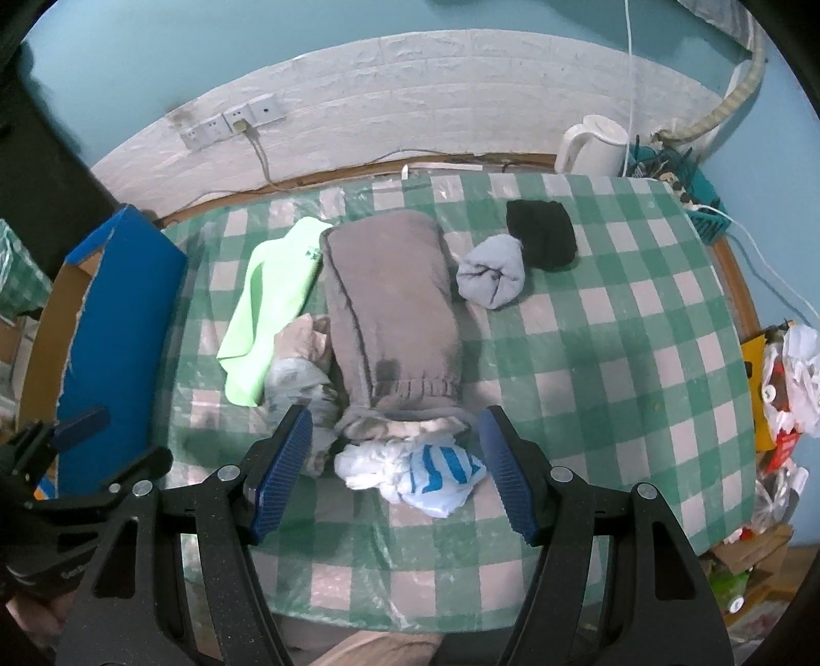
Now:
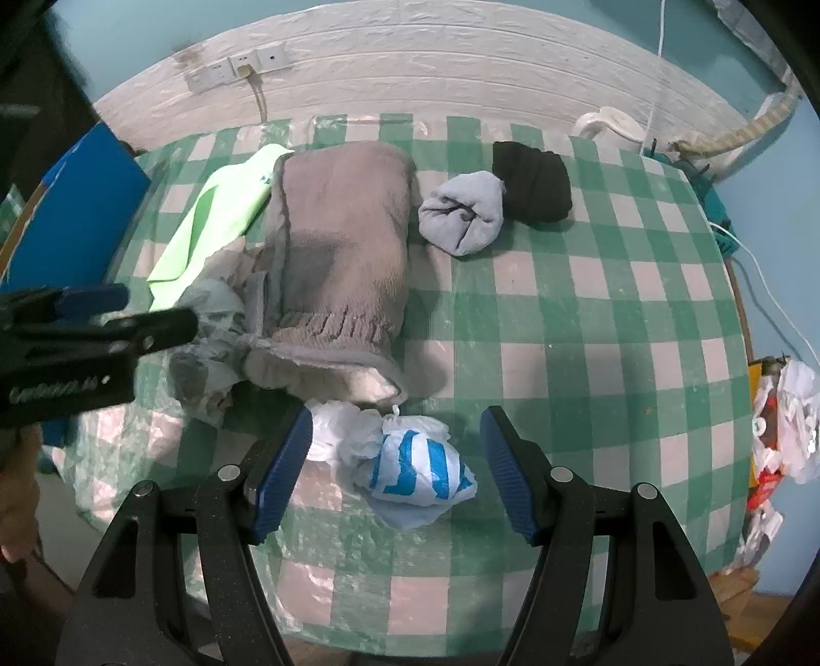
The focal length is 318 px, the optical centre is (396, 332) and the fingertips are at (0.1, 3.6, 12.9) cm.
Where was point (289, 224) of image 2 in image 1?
[350, 300]
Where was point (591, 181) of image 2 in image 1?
[589, 216]
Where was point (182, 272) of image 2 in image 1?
[251, 348]
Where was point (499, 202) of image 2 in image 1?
[520, 261]
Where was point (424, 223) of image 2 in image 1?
[462, 286]
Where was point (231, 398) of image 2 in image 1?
[329, 453]
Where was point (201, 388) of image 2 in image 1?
[307, 450]
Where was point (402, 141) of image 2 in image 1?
[425, 205]
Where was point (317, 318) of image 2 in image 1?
[402, 384]
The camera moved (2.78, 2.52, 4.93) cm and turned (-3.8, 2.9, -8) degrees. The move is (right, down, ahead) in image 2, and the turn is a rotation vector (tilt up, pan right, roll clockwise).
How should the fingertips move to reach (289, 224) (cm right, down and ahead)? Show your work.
In image 1: (350, 300)
Lens distortion: too large to triangulate
Depth by eye ≈ 19.6 cm
Right of the camera ≈ -7.2 cm
Down from the camera ≈ -7.3 cm
From the fingertips = (right, down, depth) - fingertips = (-7.2, -7.3, 19.6) - (0.1, 3.6, 12.9) = (-7.3, -10.9, 6.7) cm
Would closing now pinch that exact spot? no
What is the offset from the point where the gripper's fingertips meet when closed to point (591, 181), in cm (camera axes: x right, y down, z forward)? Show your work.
In image 1: (589, 216)
Lens distortion: too large to triangulate
Depth by eye ≈ 22.2 cm
Right of the camera ≈ 17.5 cm
Down from the camera ≈ -13.6 cm
From the fingertips = (right, down, depth) - fingertips = (17.5, -13.6, 22.2) - (0.1, 3.6, 12.9) = (17.4, -17.2, 9.3) cm
Would closing now pinch that exact spot? no
